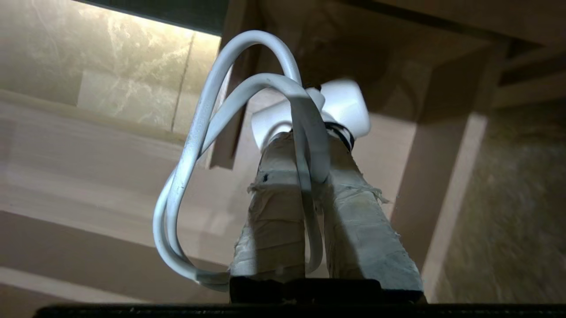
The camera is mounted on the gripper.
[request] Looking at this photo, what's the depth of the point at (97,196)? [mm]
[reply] 394 mm
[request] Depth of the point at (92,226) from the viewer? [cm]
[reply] 39.8 cm
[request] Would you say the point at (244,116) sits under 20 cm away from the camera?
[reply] no
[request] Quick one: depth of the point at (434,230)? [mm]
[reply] 282 mm
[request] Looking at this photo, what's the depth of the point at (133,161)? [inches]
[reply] 15.4 in
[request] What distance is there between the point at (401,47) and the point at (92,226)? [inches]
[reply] 18.8 in
